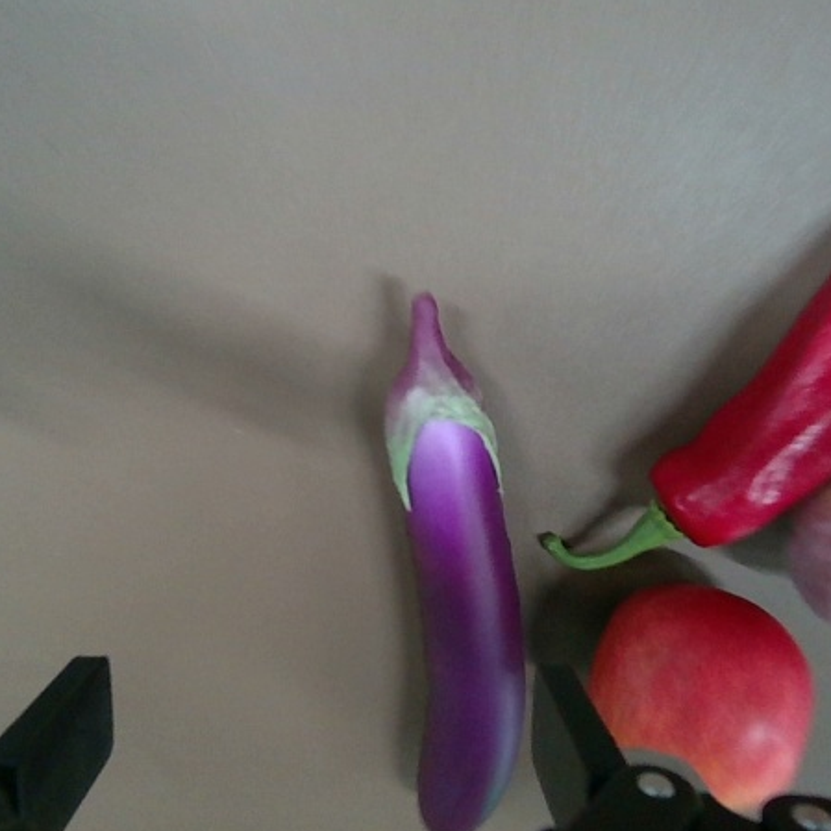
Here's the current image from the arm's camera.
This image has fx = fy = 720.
Operator: what correction lines the end effector up with the chili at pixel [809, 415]? horizontal and vertical
Use inches.
Robot: 5.8 in to the right; 2.5 in up.
Operator: How far would my fingertips travel in a straight line to get to the eggplant (inches)?
Robot: 4.2 in.
Operator: Measured only along the gripper's pointing direction, how far away from the fingertips is the chili (inches)?
Robot: 2.5 in.
